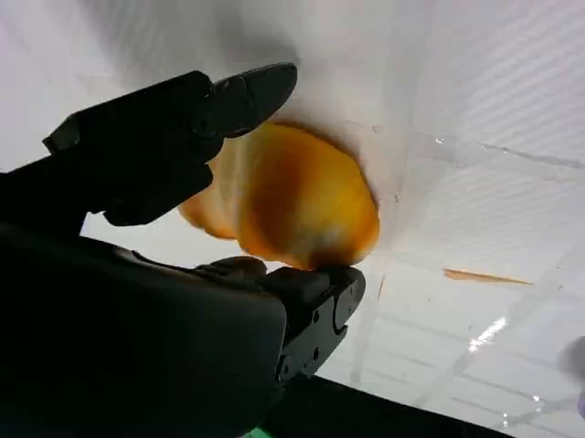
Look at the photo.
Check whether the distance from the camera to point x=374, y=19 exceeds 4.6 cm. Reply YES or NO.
YES.
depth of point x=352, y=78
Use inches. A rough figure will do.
~5 in.
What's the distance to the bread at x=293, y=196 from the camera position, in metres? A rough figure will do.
~0.14 m.
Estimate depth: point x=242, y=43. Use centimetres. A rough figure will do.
~13 cm.
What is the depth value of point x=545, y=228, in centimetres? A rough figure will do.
~15 cm.
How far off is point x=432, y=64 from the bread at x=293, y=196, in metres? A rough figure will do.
~0.07 m.
